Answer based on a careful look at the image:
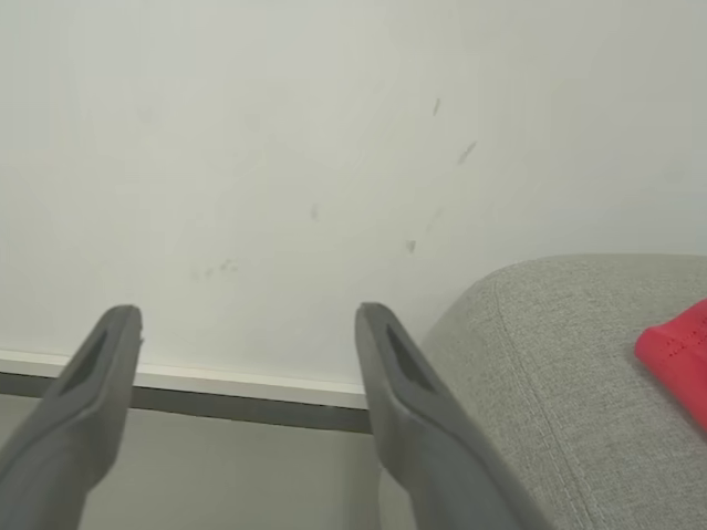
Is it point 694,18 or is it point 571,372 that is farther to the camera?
point 694,18

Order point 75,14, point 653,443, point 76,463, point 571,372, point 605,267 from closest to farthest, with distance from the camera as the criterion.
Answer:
point 76,463, point 653,443, point 571,372, point 605,267, point 75,14

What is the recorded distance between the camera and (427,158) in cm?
47.1

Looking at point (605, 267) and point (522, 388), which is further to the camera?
point (605, 267)

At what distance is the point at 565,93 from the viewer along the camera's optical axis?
0.448 m

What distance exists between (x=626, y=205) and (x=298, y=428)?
15.80 inches

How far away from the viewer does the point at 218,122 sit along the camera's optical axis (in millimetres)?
454

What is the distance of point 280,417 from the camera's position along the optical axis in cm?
61.4

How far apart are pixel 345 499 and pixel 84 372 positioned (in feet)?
1.714

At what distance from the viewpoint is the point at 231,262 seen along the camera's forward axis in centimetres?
51.7

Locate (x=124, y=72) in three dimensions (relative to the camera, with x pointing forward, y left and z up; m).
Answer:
(0.433, 0.188, 0.161)

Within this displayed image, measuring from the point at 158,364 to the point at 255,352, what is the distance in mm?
115

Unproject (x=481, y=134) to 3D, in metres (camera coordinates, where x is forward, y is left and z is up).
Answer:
(0.462, -0.101, 0.105)

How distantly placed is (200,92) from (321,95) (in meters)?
0.099

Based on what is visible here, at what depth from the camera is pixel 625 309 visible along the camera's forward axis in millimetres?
303

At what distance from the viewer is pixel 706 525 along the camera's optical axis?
195mm

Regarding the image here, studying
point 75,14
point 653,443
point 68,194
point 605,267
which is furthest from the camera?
point 68,194

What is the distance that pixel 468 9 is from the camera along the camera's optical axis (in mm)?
419

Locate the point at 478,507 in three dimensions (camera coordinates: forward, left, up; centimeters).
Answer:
(6.8, -1.5, -3.0)

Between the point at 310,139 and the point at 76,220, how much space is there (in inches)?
9.45

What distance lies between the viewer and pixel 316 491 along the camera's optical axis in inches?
22.03

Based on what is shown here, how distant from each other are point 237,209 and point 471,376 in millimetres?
274

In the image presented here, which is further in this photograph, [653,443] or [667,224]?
[667,224]
